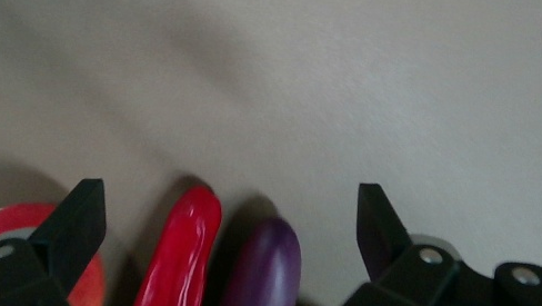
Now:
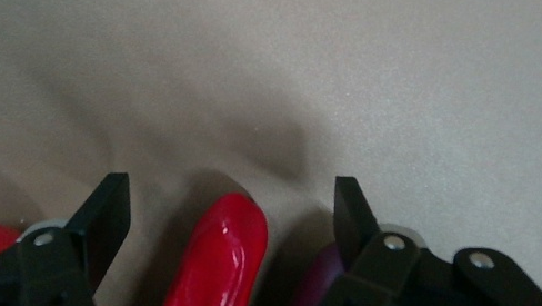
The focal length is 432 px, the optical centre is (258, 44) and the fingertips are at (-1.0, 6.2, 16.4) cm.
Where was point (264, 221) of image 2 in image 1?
[220, 209]
